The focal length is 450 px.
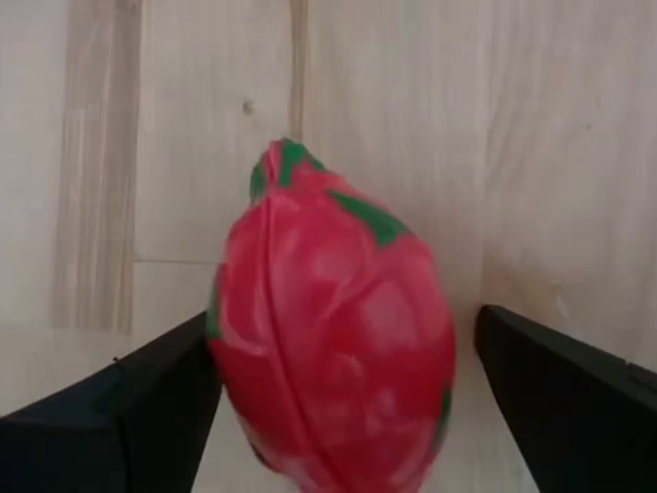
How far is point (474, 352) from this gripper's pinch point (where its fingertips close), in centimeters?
3.1

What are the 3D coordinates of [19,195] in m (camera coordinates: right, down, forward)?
(-0.093, -0.015, 0.128)

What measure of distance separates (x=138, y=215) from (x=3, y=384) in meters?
0.069

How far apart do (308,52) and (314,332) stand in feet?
0.261

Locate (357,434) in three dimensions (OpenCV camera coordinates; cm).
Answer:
(0.5, 3.0, 7.0)

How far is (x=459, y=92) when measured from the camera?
111mm

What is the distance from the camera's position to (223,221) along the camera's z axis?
11.9cm

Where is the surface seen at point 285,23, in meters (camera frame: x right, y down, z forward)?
(-0.012, -0.059, 0.116)

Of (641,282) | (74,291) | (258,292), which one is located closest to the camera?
(258,292)

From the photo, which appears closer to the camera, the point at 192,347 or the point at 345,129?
the point at 192,347

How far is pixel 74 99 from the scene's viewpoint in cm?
12.5

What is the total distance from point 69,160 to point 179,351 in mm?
81

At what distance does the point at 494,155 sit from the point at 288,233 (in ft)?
0.210

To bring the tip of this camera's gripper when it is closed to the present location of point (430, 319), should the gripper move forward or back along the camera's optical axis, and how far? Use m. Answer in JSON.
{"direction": "back", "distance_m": 0.036}

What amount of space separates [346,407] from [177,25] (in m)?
0.110

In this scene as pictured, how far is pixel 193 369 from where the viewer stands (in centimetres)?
8.1

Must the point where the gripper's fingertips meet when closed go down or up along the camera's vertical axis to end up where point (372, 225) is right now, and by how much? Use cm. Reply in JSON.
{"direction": "up", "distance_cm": 2.3}

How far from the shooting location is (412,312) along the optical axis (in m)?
0.072

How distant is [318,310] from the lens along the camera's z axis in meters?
0.068

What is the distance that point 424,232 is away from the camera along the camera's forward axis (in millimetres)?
112

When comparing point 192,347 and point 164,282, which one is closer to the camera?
point 192,347

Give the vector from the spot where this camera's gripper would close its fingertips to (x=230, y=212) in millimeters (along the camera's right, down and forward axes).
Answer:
(-32, -28, 10)

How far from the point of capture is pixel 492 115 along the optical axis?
0.110 meters

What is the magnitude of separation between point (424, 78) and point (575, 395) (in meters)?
0.078

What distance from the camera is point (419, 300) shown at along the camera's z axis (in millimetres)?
73

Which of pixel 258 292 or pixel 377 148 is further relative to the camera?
pixel 377 148

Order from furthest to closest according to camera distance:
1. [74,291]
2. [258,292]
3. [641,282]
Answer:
[74,291] → [641,282] → [258,292]
